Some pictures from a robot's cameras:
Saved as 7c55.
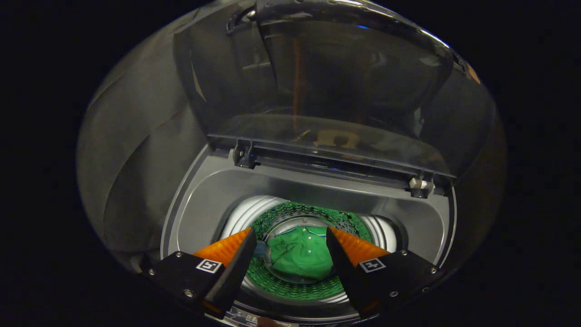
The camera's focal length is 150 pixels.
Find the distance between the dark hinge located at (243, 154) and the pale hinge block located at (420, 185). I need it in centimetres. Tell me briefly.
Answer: My estimate is 24.9 cm.
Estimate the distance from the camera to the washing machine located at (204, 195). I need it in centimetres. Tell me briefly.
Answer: 18.4 cm from the camera.
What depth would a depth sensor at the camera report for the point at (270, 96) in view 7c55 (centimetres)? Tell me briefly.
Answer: I'd say 13.6 cm.
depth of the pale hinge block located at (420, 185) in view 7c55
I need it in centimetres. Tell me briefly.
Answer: About 14.3 cm.
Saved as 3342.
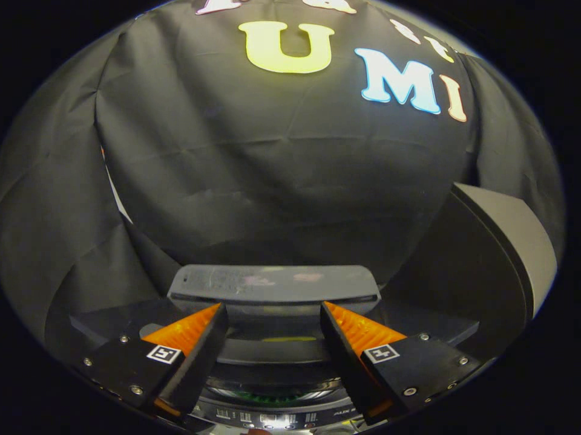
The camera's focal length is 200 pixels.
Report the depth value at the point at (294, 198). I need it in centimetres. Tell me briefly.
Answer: Around 67.6 cm.
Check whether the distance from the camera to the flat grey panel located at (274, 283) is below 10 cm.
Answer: No.
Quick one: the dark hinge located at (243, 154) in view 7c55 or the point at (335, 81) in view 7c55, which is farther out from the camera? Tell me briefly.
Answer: the dark hinge located at (243, 154) in view 7c55
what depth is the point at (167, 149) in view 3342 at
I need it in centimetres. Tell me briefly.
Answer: 46.0 cm or so.
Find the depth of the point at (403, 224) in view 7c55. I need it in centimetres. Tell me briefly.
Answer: Somewhere near 16.0 cm.
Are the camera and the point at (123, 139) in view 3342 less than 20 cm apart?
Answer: No.
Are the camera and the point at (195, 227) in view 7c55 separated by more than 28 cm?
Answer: No.
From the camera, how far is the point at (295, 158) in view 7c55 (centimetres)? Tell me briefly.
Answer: About 19.3 cm.
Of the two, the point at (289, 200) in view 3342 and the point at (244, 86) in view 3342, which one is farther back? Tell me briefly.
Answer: That would be the point at (289, 200) in view 3342.
